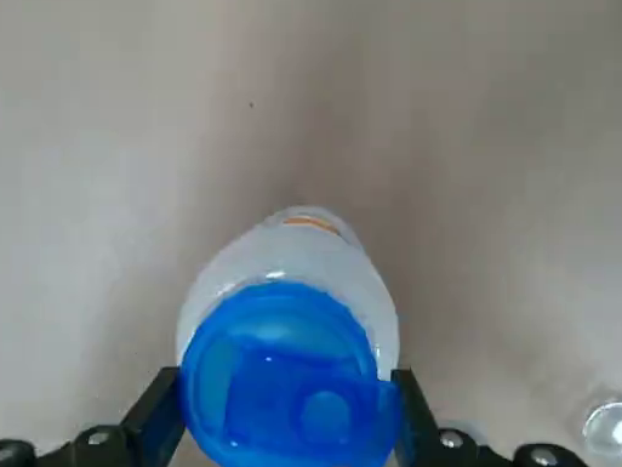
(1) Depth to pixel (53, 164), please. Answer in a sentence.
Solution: From the viewpoint of this photo, pixel (53, 164) is 40.0 cm away.
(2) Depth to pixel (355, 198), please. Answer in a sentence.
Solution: From the viewpoint of this photo, pixel (355, 198) is 40.1 cm away.
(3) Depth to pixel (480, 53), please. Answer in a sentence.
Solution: From the viewpoint of this photo, pixel (480, 53) is 37.9 cm away.
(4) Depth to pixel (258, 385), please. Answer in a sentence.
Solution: From the viewpoint of this photo, pixel (258, 385) is 13.7 cm away.
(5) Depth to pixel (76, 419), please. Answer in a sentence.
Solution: From the viewpoint of this photo, pixel (76, 419) is 44.0 cm away.
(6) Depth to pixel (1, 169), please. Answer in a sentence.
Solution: From the viewpoint of this photo, pixel (1, 169) is 40.2 cm away.
